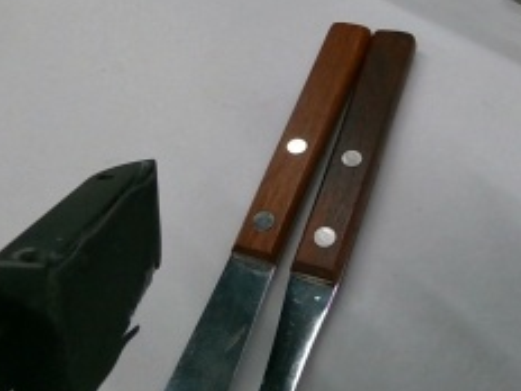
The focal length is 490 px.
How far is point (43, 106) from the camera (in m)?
0.18
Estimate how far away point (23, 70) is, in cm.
19.6
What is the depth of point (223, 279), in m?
0.13
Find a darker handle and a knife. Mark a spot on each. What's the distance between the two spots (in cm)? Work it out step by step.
Darker handle: pixel (324, 255), depth ≈ 12.5 cm
Knife: pixel (198, 387), depth ≈ 11.1 cm
Difference across the image ≈ 4.0 cm
Depth difference = 12.5 - 11.1 = 1.4 cm
Total distance = sqrt(difference across the image^2 + depth difference^2) = sqrt(4.0^2 + 1.4^2) = 4.2 cm
